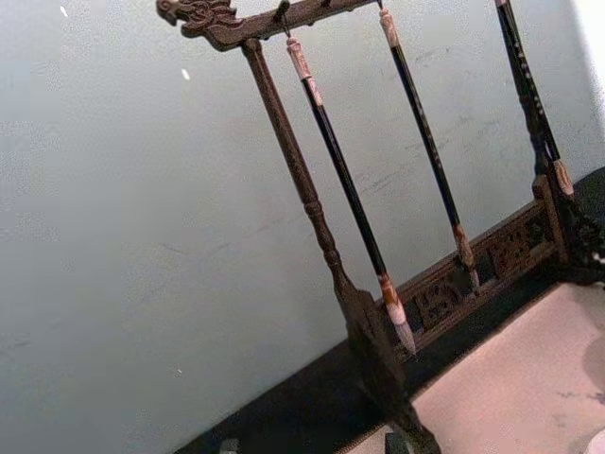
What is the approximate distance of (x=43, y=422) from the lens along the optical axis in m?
0.368

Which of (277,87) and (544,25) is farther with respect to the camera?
(544,25)

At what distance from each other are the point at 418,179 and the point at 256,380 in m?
0.315

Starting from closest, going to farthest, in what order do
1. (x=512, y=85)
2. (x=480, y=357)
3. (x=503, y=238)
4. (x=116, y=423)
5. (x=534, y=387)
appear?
1. (x=534, y=387)
2. (x=480, y=357)
3. (x=503, y=238)
4. (x=116, y=423)
5. (x=512, y=85)

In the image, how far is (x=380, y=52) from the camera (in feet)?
1.404

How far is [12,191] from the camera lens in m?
0.329

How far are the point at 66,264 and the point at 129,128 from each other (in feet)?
0.469

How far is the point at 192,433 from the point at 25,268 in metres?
0.250

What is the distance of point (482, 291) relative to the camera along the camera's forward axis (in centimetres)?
30.6

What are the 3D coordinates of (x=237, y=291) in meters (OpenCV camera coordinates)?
(-0.074, 0.078, 0.415)

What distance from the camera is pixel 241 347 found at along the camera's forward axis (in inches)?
16.75

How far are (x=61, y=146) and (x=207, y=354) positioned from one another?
0.840 feet

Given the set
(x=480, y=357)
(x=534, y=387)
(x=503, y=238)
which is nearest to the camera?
(x=534, y=387)

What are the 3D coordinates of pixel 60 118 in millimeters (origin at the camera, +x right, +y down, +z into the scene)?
(-219, -92, 332)

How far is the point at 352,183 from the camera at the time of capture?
0.276m

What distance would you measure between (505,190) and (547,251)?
221 millimetres

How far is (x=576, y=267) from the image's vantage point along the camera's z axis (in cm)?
32.8

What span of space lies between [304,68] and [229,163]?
0.166 metres

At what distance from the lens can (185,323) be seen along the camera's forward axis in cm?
40.0

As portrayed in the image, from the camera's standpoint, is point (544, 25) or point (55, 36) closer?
point (55, 36)

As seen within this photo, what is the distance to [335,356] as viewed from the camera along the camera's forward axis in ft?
1.171

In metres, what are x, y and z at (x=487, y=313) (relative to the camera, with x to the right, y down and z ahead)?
(0.157, 0.079, 0.317)

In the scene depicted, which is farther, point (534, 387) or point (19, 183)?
point (19, 183)
